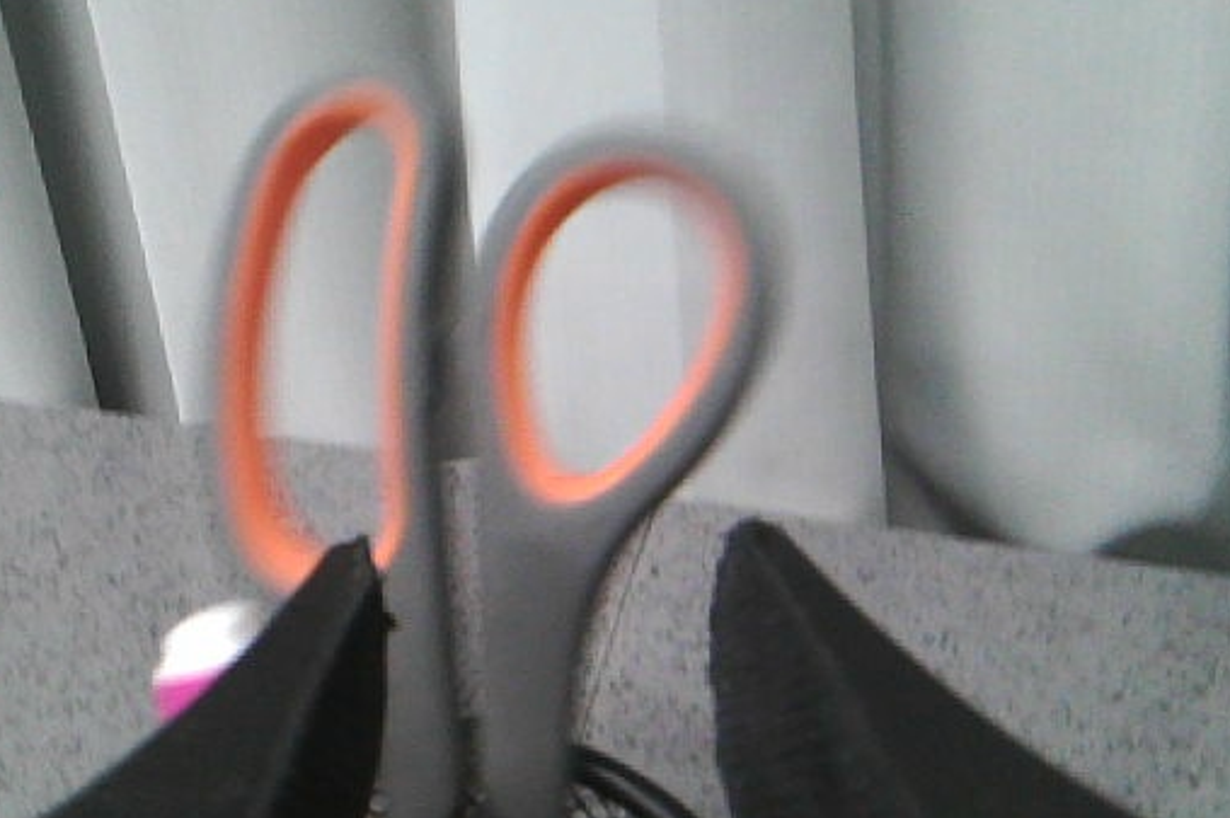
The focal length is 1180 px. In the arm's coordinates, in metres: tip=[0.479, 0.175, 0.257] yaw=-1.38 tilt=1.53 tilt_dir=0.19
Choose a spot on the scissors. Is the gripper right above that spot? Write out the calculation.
Scissors: at (475, 768)
Where the gripper would land: (563, 618)
Offset right in the image ≈ -0.007 m
Offset up in the image ≈ -0.017 m
Image right, in the arm's axes = (cos(yaw), sin(yaw)) = (cos(-1.38), sin(-1.38)) = (0.190, -0.982)
Image up, in the arm's axes = (-sin(yaw), cos(yaw)) = (0.982, 0.190)
Move = offset right × image right + offset up × image up = -0.007 × (0.190, -0.982) + (-0.017) × (0.982, 0.190) = (-0.018, 0.004) m
Goal = tip + move = (0.479, 0.175) + (-0.018, 0.004) = (0.461, 0.179) m
Length of the move = √((-0.018)² + 0.004²) = 0.018 m
Lined up (within 0.02 m)? 0.018 < 0.02, so yes
